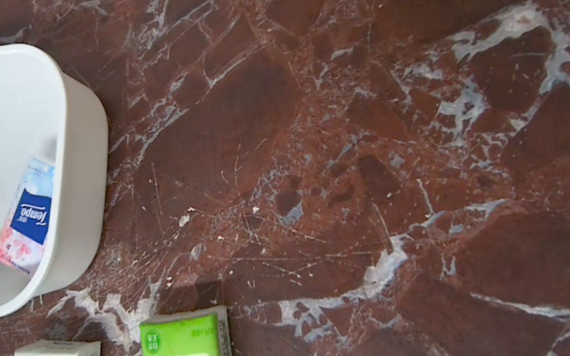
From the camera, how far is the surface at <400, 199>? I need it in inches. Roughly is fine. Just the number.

11

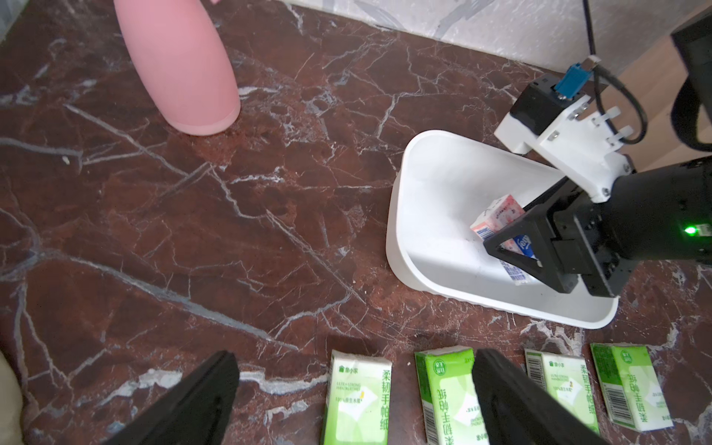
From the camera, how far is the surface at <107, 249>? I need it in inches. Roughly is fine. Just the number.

9

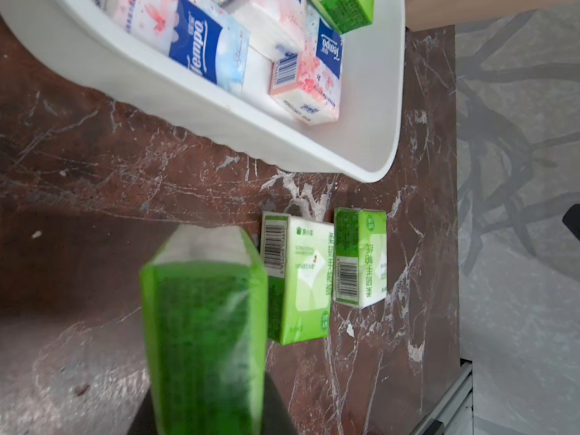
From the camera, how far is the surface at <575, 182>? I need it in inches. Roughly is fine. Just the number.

26

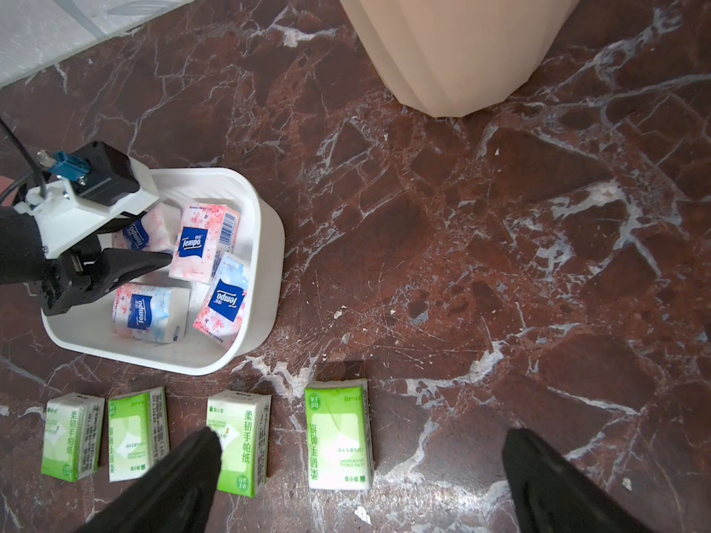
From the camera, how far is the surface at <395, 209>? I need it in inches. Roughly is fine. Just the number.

11

